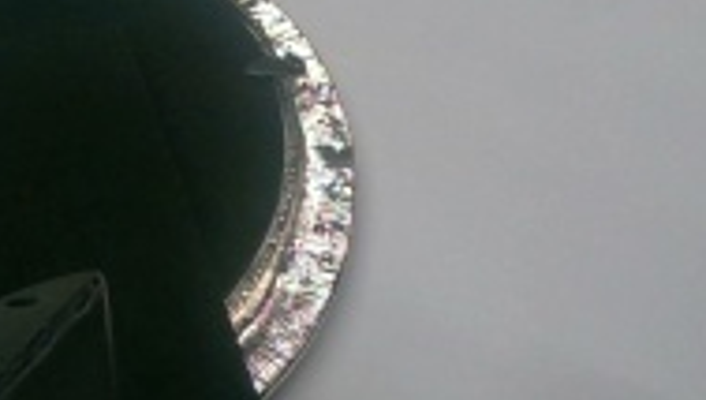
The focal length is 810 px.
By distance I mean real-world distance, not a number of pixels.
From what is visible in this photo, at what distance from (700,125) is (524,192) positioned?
2.37 inches

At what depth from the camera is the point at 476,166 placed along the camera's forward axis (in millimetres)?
195

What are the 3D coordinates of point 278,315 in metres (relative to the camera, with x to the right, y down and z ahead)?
(-0.015, 0.023, 0.159)

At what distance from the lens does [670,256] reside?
18.1 centimetres

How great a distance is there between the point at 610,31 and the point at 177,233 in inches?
5.76

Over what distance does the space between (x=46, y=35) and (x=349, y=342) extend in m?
0.111

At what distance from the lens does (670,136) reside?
0.691ft

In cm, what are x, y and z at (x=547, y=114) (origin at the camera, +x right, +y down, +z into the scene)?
(5.0, -2.2, 21.2)

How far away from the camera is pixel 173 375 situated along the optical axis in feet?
0.456

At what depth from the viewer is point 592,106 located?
21.6 cm

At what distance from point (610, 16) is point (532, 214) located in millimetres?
93

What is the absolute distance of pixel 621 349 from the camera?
0.162 meters

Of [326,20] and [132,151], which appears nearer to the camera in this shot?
[132,151]

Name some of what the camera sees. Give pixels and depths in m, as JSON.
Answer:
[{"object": "black cloth", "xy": [42, 125], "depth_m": 0.184}, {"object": "round silver foil dish", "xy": [319, 185], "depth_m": 0.184}]

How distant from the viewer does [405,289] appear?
16.7 cm

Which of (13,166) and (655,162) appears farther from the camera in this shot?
(655,162)

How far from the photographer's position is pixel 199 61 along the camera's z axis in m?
0.206

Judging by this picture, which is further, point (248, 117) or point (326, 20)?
point (326, 20)
